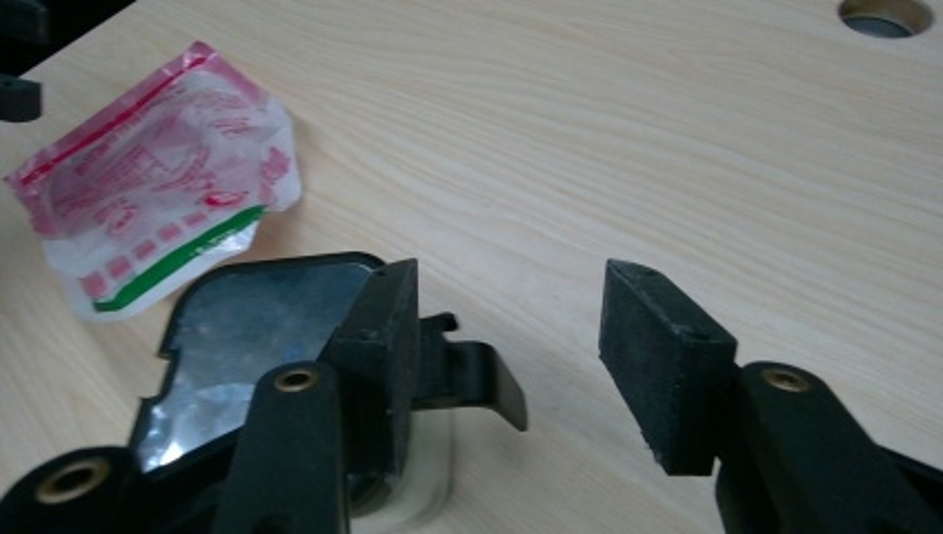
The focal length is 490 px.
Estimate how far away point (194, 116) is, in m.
0.289
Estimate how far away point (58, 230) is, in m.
0.259
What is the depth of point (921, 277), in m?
0.210
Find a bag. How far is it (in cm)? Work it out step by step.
Pixel: (154, 176)
Edge pixels: (50, 263), (279, 105)
Size in pixels = sqrt((279 - 50)^2 + (263 - 105)^2) = 278 px
Physical size: about 14.3 cm
Depth = focal length * physical size / size in pixels = 490 * 14.3 / 278 = 25.2 cm
